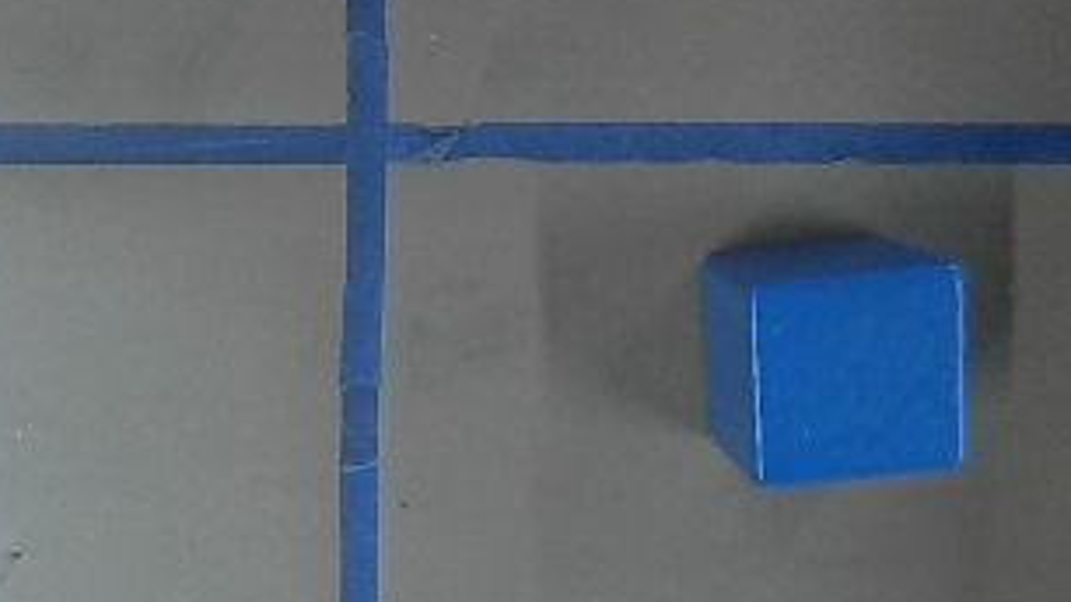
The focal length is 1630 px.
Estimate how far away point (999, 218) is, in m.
0.414
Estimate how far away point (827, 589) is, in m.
0.444
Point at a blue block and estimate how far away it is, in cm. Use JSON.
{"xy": [831, 334], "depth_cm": 37.2}
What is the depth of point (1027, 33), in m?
0.401
